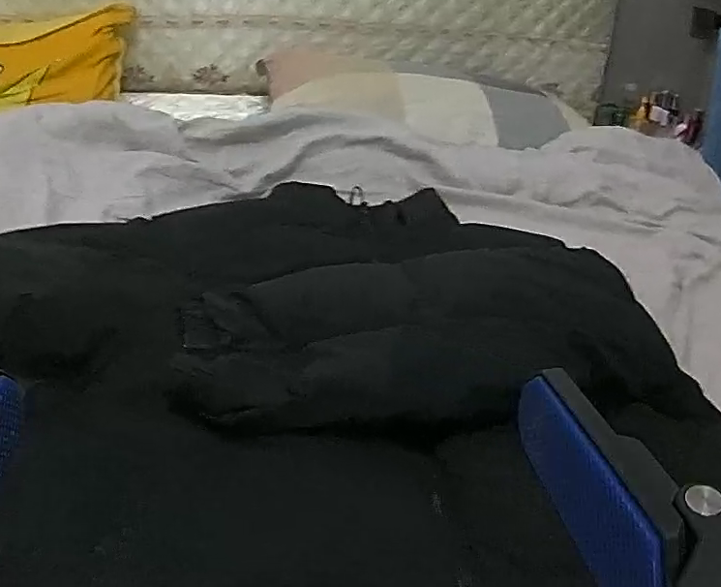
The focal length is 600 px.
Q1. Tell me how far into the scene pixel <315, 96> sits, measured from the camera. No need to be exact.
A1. 99 cm

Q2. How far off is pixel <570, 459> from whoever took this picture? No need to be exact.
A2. 10 cm

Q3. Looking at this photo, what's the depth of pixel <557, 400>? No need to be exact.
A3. 11 cm

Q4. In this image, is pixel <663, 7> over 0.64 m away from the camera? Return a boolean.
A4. true

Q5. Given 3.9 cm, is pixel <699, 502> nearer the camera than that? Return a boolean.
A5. false

